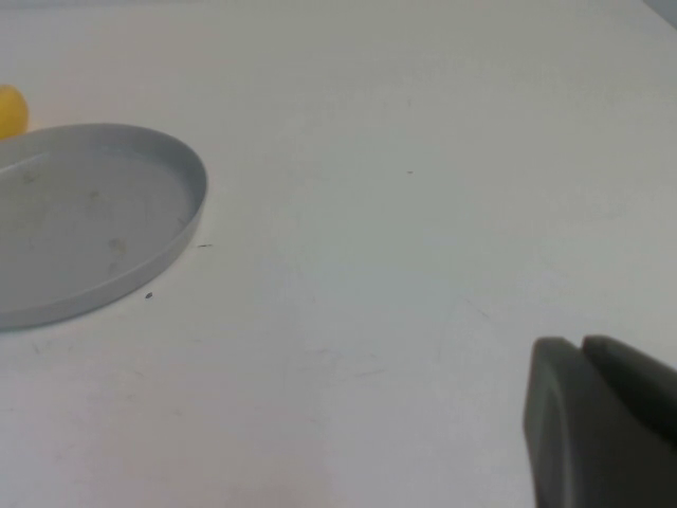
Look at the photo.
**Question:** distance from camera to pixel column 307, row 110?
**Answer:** About 48.9 cm.

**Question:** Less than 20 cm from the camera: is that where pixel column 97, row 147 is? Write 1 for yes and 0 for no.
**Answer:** 0

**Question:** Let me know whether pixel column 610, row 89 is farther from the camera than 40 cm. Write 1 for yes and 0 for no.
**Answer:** 1

